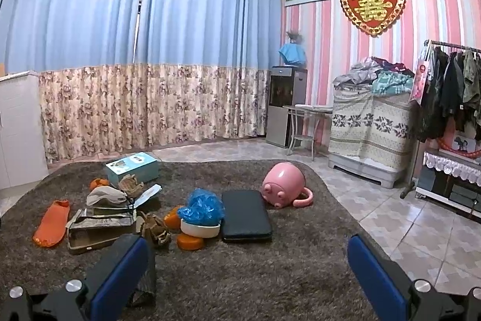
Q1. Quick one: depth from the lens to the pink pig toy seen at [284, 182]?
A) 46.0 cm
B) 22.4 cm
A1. A

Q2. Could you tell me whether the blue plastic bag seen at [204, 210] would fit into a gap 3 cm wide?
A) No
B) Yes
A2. A

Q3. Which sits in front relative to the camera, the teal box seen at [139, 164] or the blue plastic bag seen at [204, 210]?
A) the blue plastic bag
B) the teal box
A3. A

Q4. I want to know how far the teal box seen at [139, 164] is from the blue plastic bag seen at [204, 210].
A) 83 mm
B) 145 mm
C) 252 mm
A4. C

